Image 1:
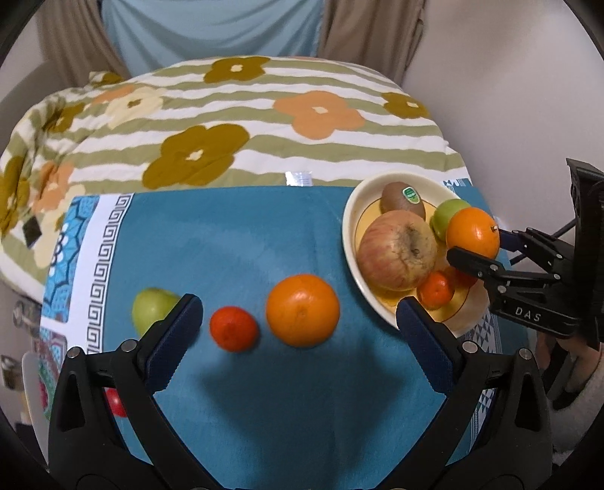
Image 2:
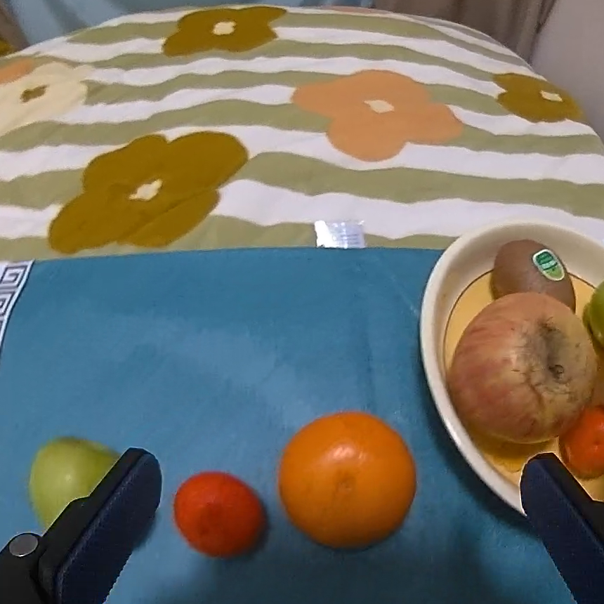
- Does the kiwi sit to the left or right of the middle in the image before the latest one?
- Right.
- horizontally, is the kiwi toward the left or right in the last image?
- Right.
